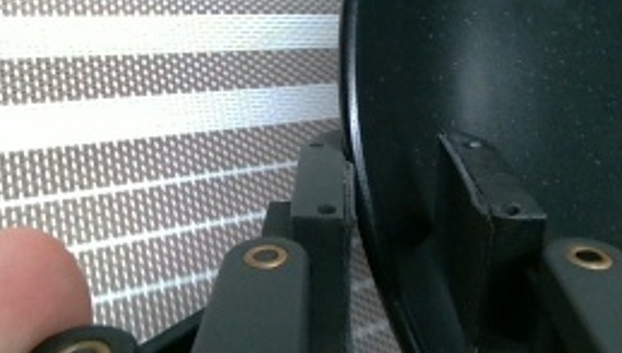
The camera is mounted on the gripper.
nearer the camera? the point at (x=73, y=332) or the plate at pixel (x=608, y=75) The point at (x=73, y=332).
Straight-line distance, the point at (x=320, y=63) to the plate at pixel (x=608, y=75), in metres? Around 0.097 metres.
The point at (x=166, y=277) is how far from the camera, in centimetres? Around 13.3 centimetres.
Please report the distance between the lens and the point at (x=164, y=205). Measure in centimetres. Around 13.5 centimetres.
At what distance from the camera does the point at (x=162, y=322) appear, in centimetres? Around 13.1 centimetres.
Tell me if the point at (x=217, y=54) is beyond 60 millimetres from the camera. Yes.
